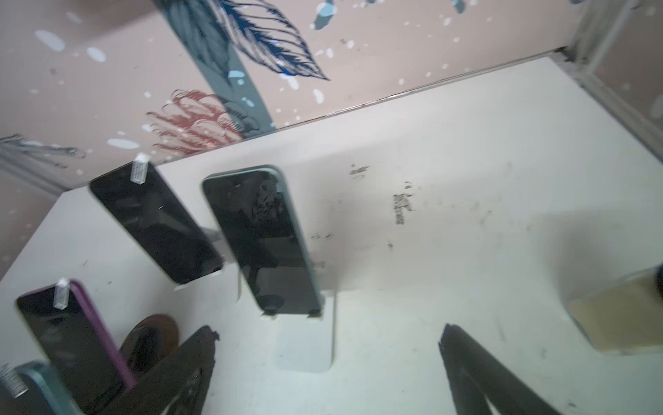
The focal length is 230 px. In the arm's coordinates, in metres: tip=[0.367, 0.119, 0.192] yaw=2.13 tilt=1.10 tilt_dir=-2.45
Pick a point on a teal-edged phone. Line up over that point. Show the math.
Teal-edged phone: pixel (247, 196)
Where the gripper would land: (375, 366)
Error right in the image ≈ -0.070 m
Error up in the image ≈ 0.095 m
Image right, in the arm's axes = (cos(yaw), sin(yaw)) = (cos(2.13), sin(2.13)) = (-0.531, 0.848)
Image up, in the arm's axes = (-sin(yaw), cos(yaw)) = (-0.848, -0.531)
Move = error right × image right + error up × image up = -0.070 × (-0.531, 0.848) + 0.095 × (-0.848, -0.531) = (-0.043, -0.110) m
Target = tip + move = (0.367, 0.119) + (-0.043, -0.110) = (0.324, 0.009) m
Length of the move = √((-0.043)² + (-0.110)²) = 0.118 m
Lined up already (within 0.02 m)? 0.118 ≥ 0.02, so no
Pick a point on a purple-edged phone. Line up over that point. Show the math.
Purple-edged phone: pixel (70, 333)
Where the gripper would land: (375, 366)
Error right in the image ≈ -0.296 m
Error up in the image ≈ 0.023 m
Image right, in the arm's axes = (cos(yaw), sin(yaw)) = (cos(2.13), sin(2.13)) = (-0.531, 0.848)
Image up, in the arm's axes = (-sin(yaw), cos(yaw)) = (-0.848, -0.531)
Move = error right × image right + error up × image up = -0.296 × (-0.531, 0.848) + 0.023 × (-0.848, -0.531) = (0.138, -0.263) m
Target = tip + move = (0.367, 0.119) + (0.138, -0.263) = (0.505, -0.144) m
Length of the move = √(0.138² + (-0.263)²) = 0.297 m
Lined up already (within 0.02 m)? 0.297 ≥ 0.02, so no
